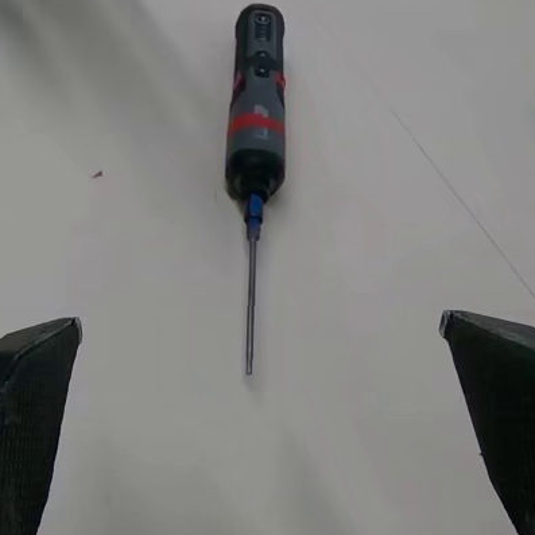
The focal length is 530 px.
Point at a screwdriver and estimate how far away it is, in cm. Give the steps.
Position in the image: (254, 103)
Edges: (227, 189), (278, 189)
Span in the image = 278 - 227 = 51 px
True span ≈ 2.7 cm
Depth = focal length × true span / span in the image = 530 × 2.7 / 51 = 28.1 cm
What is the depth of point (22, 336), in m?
0.086
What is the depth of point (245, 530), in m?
0.205
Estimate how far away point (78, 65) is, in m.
0.306
